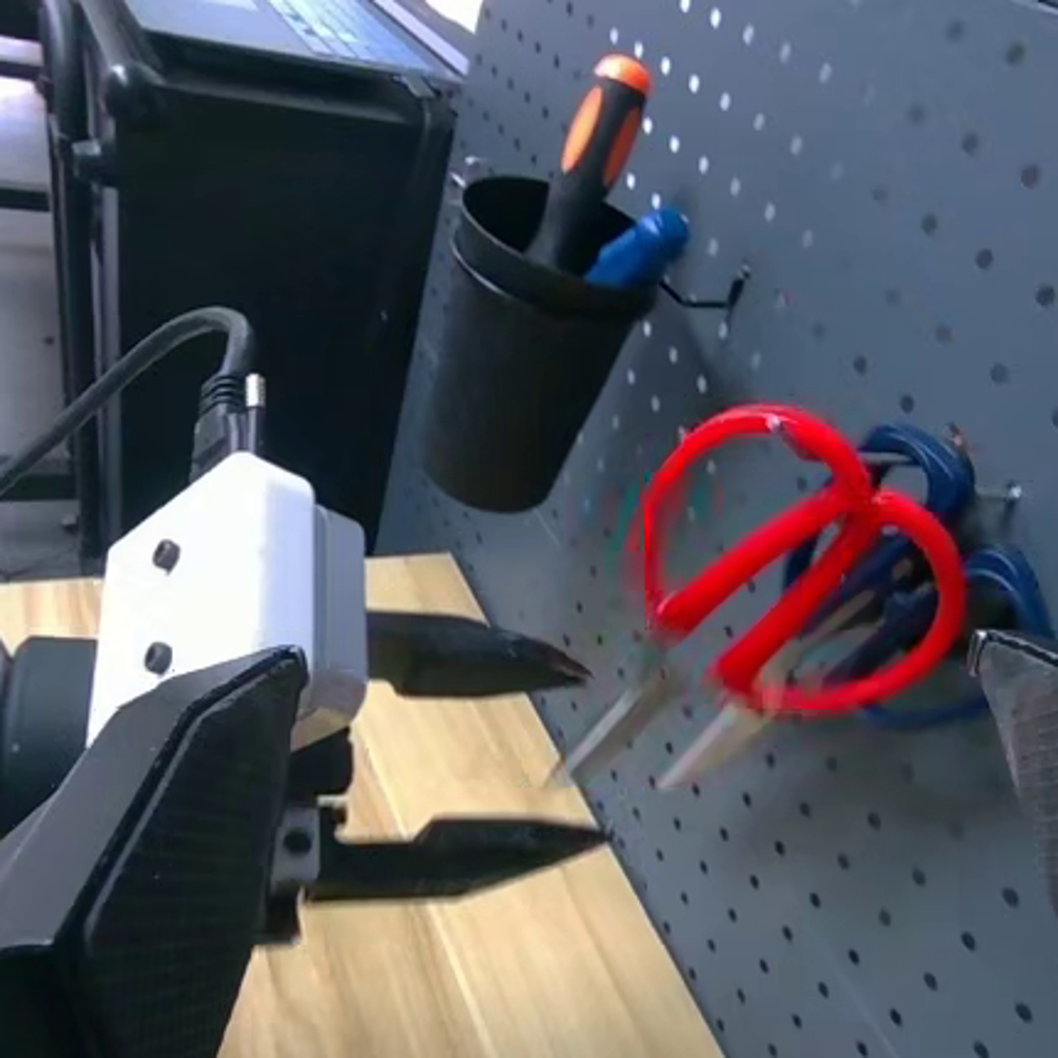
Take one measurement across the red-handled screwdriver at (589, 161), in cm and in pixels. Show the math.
True span ≈ 2.2 cm
Edge pixels: (564, 152), (620, 172)
Span in pixels = sqrt((620 - 564)^2 + (172 - 152)^2) = 59 px
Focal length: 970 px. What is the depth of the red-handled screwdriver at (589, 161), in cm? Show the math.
Distance from the camera = focal length * true span / span in pixels = 970 * 2.2 / 59 = 36.2 cm
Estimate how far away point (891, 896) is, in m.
0.323
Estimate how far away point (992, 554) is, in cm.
27.0
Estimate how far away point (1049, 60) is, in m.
0.248
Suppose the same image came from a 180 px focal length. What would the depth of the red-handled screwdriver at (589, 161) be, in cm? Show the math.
Distance from the camera = focal length * true span / span in pixels = 180 * 2.2 / 59 = 6.7 cm
